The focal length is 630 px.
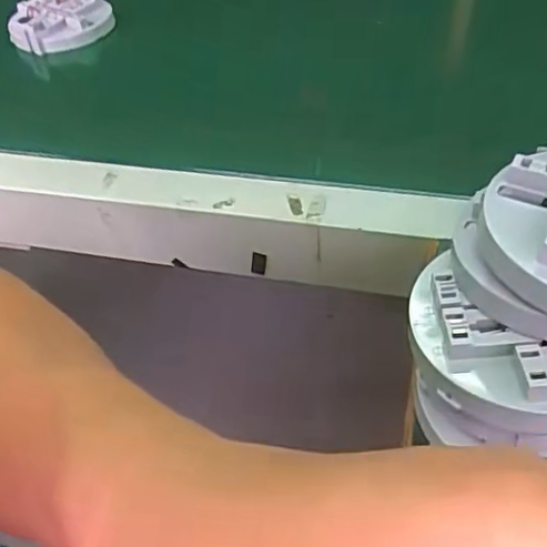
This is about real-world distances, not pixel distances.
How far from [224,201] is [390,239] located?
11.3 centimetres

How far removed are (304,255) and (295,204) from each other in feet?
0.11

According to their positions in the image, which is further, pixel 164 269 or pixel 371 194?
pixel 164 269

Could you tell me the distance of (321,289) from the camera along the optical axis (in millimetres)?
445

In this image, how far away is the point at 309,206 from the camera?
410 millimetres

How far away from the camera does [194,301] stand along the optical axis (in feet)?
1.61

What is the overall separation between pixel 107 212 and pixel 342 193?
16.8 cm

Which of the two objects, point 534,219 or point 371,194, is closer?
point 534,219

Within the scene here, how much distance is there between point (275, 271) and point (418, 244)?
10.7 centimetres

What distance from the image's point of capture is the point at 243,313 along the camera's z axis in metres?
0.49

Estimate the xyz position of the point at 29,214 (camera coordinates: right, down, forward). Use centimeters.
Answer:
(-18.3, -4.4, 47.5)

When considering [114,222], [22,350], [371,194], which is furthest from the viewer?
[114,222]

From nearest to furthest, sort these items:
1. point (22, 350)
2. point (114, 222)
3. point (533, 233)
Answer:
1. point (22, 350)
2. point (533, 233)
3. point (114, 222)

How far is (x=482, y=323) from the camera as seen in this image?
0.27 metres

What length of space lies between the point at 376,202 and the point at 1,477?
27.4 centimetres

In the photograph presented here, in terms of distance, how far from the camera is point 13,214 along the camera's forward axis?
1.573ft

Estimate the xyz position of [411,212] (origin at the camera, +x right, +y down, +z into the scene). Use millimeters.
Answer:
(86, -38, 392)

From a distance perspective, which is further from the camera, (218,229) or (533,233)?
(218,229)

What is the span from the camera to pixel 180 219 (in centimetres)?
43.1

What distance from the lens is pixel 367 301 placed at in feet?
1.45

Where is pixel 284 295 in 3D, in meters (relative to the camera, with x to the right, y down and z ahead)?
(0.008, 0.016, 0.462)

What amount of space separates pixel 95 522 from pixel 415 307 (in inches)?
7.33

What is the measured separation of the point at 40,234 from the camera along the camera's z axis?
48.5cm
